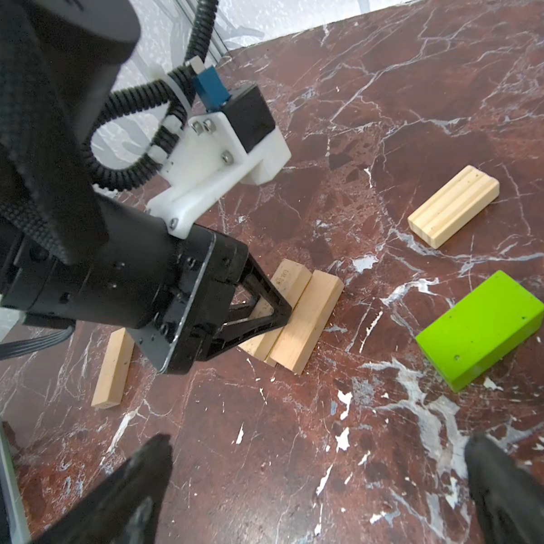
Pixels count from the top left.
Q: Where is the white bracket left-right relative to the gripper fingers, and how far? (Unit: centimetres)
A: Estimate: 5.9 cm to the left.
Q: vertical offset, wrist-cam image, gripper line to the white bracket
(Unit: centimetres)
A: Nudge it 6.4 cm up.
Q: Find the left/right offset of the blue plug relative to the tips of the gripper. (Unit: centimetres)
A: I'd say 5.4 cm to the left.
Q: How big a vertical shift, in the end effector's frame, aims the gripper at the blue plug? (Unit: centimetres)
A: That's 9.7 cm up, gripper frame.
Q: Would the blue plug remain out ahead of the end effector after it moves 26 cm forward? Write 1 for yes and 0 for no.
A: 0
